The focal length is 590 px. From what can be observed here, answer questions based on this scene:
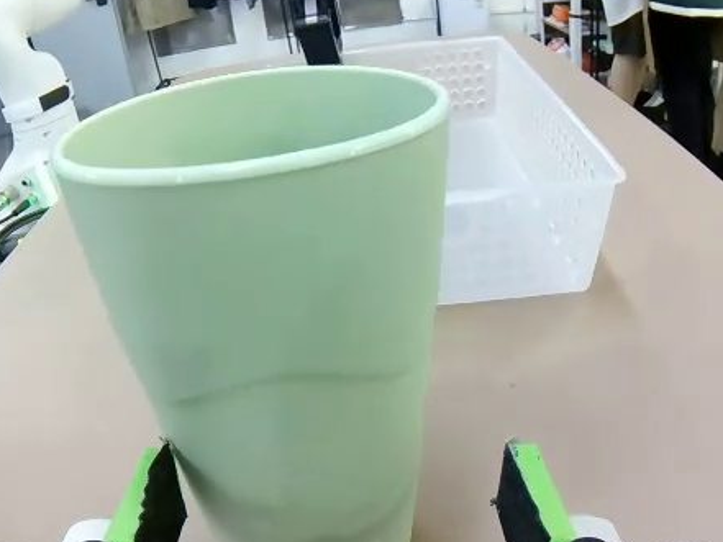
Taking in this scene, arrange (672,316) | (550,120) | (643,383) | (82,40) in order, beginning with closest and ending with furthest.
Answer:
(643,383)
(672,316)
(550,120)
(82,40)

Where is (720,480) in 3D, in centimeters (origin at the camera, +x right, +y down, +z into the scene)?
(14.6, 8.3, 20.0)

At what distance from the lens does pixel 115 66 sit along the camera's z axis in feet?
12.056

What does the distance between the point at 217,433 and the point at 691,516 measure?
18.5cm

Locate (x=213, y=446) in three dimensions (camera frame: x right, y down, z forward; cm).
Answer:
(-3.0, 3.5, 11.4)

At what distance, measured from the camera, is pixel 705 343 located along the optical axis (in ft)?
0.876

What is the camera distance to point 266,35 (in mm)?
3953

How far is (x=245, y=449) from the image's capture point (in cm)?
11.4

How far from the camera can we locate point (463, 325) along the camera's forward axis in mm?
307

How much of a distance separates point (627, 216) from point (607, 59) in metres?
2.789

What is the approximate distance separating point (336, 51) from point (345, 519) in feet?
1.273

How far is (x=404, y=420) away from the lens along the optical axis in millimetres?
129

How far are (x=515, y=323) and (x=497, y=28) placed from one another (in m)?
4.104

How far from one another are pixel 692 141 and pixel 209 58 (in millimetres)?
3330

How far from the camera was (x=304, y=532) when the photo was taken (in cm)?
13.4

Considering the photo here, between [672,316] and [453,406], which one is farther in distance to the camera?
[672,316]

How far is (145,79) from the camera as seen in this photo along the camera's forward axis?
396.0 centimetres

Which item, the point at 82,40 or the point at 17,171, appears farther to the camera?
the point at 82,40

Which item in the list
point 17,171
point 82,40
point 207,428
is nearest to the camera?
point 207,428

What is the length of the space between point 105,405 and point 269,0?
4.063 m

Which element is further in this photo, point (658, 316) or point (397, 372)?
point (658, 316)

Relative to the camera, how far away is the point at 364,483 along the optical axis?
130mm

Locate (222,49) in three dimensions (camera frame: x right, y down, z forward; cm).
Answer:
(-98.3, -158.9, 398.4)
